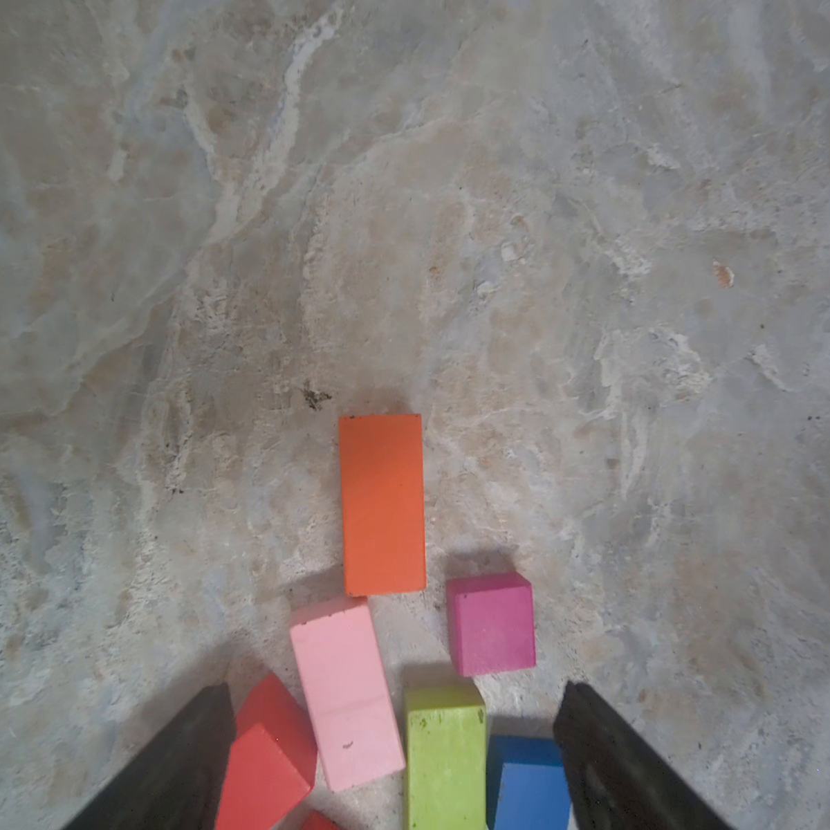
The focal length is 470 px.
<question>Suppose the image is a map with north at the bottom. Is the magenta cube at [490, 603] north of the red block at [274, 753]?</question>
<answer>no</answer>
<question>From the camera's spot, on which side of the blue cube at [527, 779] should I tell someone to look for the red block at [274, 753], right or left?</question>
<answer>left</answer>
<question>Suppose the blue cube at [527, 779] stays put and the red block at [274, 753] gets nudged toward it. Seen from the camera, does the red block at [274, 753] slide left or right?</question>
<answer>right</answer>
